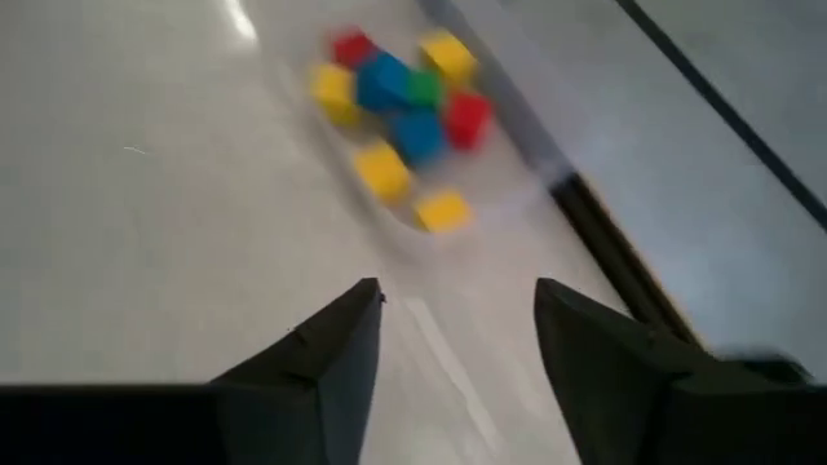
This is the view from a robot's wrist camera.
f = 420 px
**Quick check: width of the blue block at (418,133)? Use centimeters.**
4 centimeters

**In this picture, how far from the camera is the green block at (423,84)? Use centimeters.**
31 centimeters

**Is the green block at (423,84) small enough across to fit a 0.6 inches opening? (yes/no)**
No

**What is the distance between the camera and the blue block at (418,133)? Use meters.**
0.30 meters

